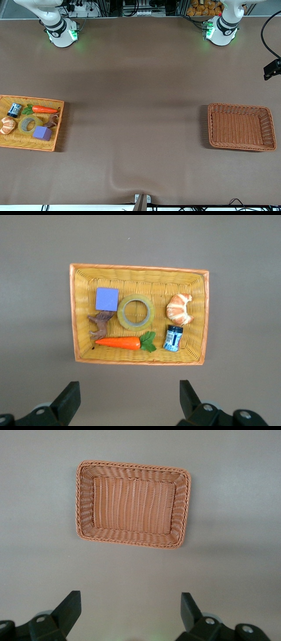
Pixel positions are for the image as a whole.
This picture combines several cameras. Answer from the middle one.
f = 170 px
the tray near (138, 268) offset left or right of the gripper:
0.6 centimeters to the right
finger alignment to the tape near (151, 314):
4.4 centimeters to the right / 4.1 centimeters up
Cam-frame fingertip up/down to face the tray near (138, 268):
Up
